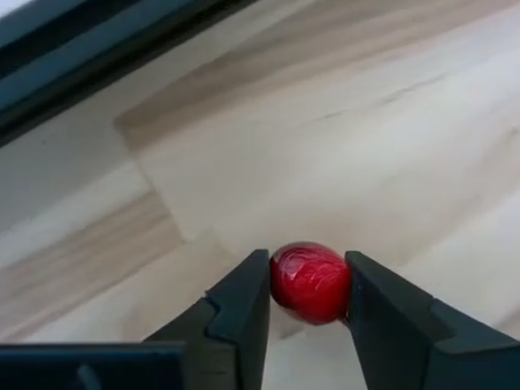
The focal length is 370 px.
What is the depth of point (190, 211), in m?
0.12
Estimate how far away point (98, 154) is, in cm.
11.4
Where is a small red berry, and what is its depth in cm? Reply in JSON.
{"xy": [310, 283], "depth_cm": 9.4}
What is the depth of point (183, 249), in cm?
11.7
